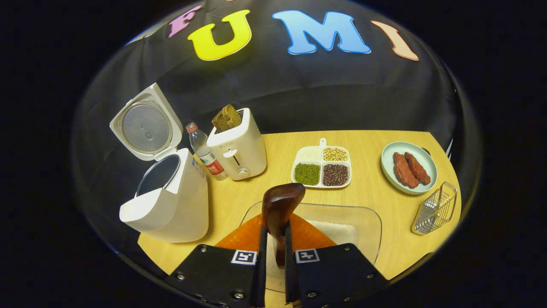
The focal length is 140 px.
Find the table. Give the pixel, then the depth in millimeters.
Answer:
(384, 201), 223 millimeters

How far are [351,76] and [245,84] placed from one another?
42.2cm

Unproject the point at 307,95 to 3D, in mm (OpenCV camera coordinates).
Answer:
(128, -271, 478)

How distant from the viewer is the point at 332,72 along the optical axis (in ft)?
1.275

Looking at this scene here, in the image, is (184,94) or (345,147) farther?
(184,94)

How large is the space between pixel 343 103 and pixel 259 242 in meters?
0.570

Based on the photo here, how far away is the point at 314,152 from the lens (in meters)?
0.405

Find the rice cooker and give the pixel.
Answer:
(170, 205)

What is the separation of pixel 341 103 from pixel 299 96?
0.174 metres

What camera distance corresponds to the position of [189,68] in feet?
1.382

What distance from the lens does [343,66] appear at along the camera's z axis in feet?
1.169

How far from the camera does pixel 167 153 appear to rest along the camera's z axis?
1.159 ft

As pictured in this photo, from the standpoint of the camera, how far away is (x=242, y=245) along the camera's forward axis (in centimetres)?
7.5

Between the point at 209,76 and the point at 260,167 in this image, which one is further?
the point at 209,76

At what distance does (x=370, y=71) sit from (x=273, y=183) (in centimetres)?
58.7

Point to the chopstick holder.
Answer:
(435, 208)

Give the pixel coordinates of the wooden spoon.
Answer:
(280, 205)

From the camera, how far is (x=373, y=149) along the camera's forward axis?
0.360 m

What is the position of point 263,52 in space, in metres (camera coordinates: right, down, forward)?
(-0.045, -0.442, 0.374)

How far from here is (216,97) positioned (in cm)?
53.4

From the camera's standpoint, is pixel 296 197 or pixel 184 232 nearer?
pixel 296 197
